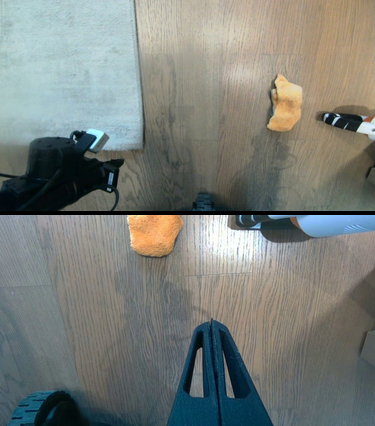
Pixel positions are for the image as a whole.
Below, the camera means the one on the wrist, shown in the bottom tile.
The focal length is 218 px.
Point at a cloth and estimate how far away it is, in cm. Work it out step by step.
Pixel: (154, 233)
Opposite edges: (130, 235), (177, 235)
Apparent size = 177 - 130 = 47 px
True size ≈ 8.1 cm
Depth = focal length · true size / apparent size = 218 · 8.1 / 47 = 37.6 cm
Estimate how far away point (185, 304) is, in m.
0.43
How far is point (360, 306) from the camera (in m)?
0.43
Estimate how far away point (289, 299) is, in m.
0.42
